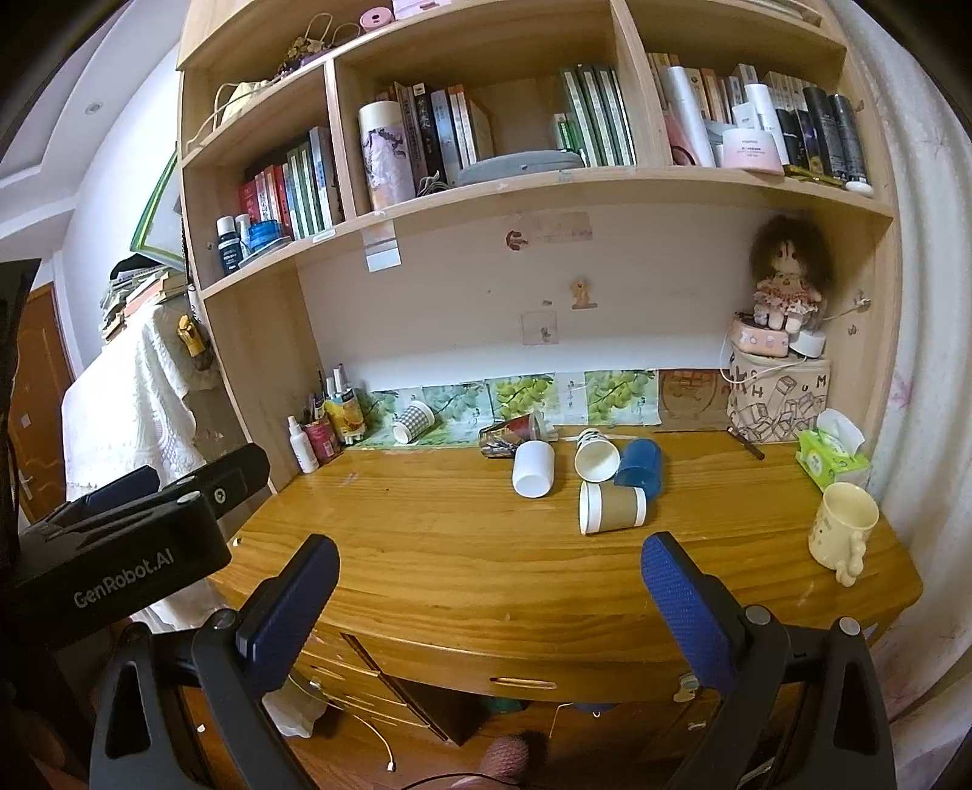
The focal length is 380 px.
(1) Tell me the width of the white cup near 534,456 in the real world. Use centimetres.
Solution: Approximately 6.3 centimetres
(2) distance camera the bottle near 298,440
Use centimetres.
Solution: Approximately 76.1 centimetres
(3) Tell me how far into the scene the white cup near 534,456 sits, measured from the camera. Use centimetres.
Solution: Approximately 60.0 centimetres
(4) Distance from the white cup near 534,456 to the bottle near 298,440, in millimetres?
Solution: Approximately 527 millimetres
